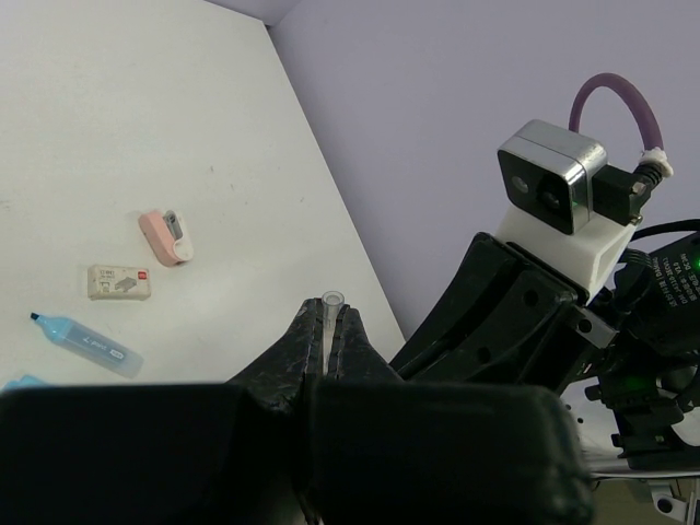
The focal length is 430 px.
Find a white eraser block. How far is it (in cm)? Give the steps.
Position in the image: (107, 281)
Edges: (118, 298), (119, 266)
Apparent span = √((119 - 118)² + (298 - 266)²) = 32 px
Physical span ≈ 3.2 cm
Depth = focal length · physical span / apparent span = 430 · 3.2 / 32 = 43.0 cm
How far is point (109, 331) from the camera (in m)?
0.411
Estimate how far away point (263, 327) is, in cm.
56.5
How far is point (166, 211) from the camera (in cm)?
48.8
